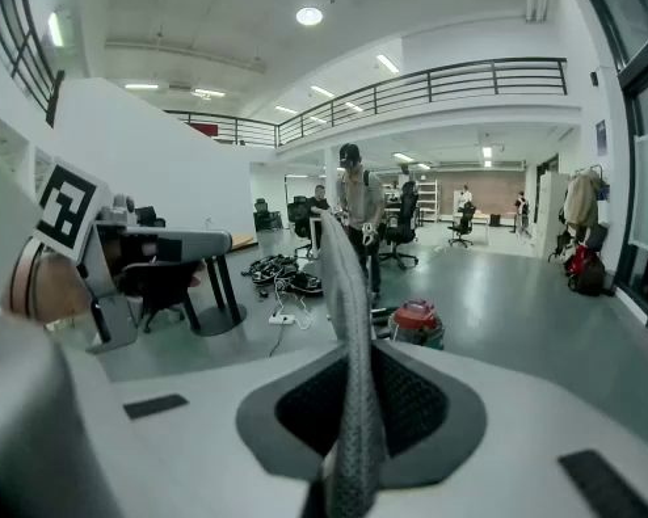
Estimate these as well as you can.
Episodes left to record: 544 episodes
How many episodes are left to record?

544 episodes

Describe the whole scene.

A spacious room with white walls, a grey-green floor and a railed upper level is seen past a grey textured gripper. A person in a dark cap stands near office chairs and a pile of black cables, with a red-topped machine on the floor nearby. Coats and bags are gathered by the right wall.

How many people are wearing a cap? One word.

One

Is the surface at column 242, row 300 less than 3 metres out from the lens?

Yes

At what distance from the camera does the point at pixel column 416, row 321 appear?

0.93 metres

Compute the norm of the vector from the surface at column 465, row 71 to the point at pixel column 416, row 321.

4.64 metres

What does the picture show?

A wide-angle view of a large indoor workspace with a person in a cap standing beyond a gripper that is over a pale surface.

